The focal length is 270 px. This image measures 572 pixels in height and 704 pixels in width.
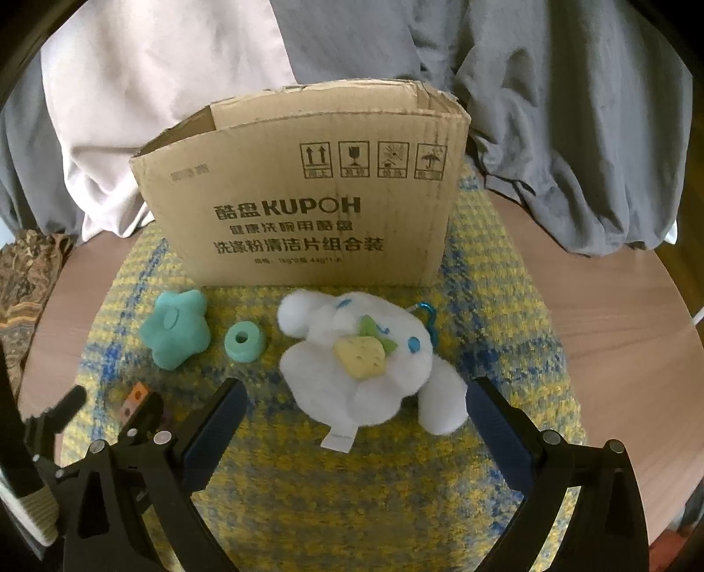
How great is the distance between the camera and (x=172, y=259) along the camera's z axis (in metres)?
0.28

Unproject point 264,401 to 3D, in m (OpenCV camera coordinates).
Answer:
(-0.065, 0.072, 0.178)

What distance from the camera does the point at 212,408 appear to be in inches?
3.09

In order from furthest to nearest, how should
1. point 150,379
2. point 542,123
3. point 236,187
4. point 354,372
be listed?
point 542,123 > point 150,379 > point 236,187 > point 354,372

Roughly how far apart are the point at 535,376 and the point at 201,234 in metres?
0.29

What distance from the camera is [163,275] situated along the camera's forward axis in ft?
0.86

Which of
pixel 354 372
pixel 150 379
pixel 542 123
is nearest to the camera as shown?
pixel 354 372

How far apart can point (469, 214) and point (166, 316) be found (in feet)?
1.13

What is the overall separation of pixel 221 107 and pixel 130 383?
0.30 meters

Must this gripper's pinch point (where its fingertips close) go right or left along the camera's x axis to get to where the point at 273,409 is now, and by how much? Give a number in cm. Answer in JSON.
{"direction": "left", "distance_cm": 5.9}

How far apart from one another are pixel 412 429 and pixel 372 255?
0.13 metres

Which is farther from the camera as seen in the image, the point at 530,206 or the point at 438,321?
the point at 530,206

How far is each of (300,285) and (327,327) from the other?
9.3 centimetres

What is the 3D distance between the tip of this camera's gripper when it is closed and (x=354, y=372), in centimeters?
0.3

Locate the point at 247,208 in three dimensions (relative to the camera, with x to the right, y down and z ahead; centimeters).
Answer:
(-7.3, -6.4, 16.7)

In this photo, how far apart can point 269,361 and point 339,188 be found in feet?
0.44

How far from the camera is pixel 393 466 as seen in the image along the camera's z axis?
14.9cm

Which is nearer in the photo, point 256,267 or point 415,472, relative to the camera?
point 415,472

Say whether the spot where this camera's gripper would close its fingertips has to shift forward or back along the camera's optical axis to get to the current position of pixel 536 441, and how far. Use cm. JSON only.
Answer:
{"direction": "back", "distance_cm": 7.1}

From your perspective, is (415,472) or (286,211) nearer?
(415,472)

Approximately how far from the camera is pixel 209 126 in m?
0.22

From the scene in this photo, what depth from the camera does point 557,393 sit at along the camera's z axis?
16.3cm

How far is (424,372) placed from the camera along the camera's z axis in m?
0.15

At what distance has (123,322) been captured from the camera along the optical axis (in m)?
0.23

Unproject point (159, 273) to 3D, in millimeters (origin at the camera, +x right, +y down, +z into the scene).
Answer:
(-238, -36, 267)

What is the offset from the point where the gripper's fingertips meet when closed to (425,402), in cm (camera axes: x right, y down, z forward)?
(4.1, 2.4, 2.2)

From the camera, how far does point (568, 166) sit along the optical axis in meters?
0.27
